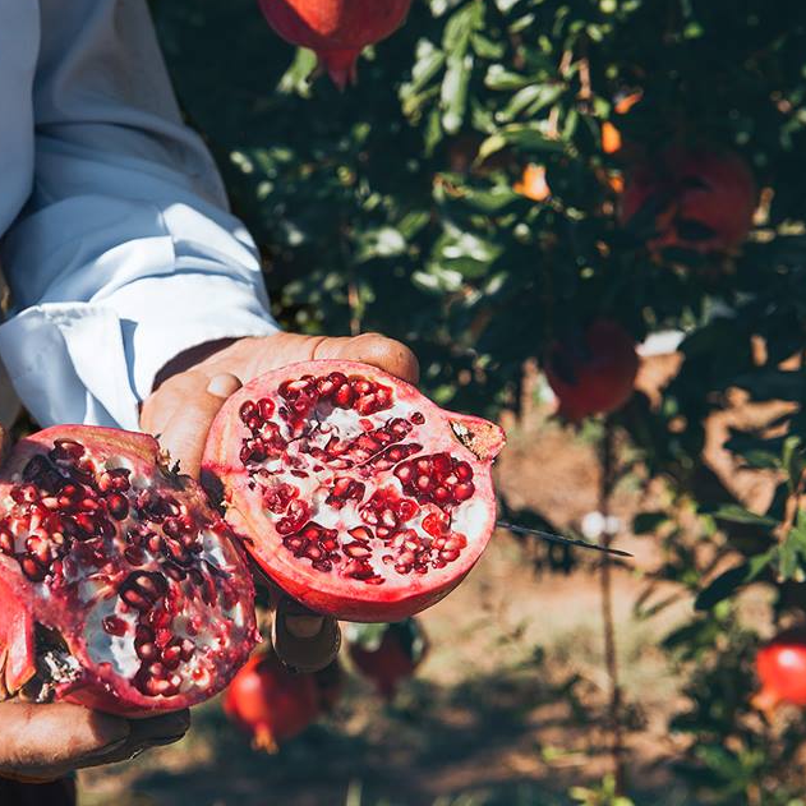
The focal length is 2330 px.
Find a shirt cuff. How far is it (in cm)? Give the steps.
Location: (119, 344)
Edge pixels: (12, 380), (259, 295)
Span in pixels = sqrt((259 - 12)^2 + (380 - 295)^2) = 261 px
Physical span ≈ 9.5 cm
Depth = focal length * physical span / span in pixels = 2330 * 9.5 / 261 = 84.8 cm
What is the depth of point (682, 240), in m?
1.063
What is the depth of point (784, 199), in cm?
109.3
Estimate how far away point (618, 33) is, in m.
1.042
